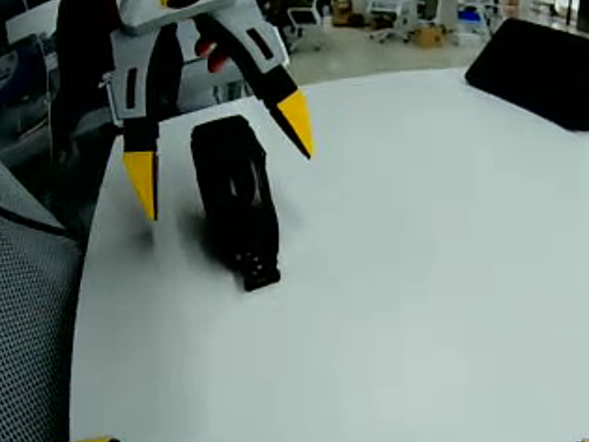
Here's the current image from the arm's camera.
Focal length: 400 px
From where the picture was taken, the tape measure @ [234, 197] is about 254 millimetres away.
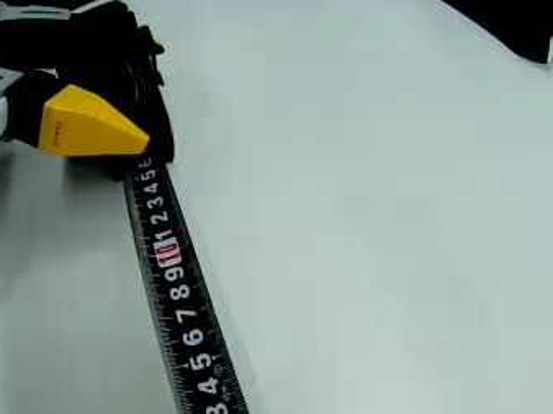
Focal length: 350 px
From where the picture was taken, the case @ [115, 63] is about 155 millimetres away.
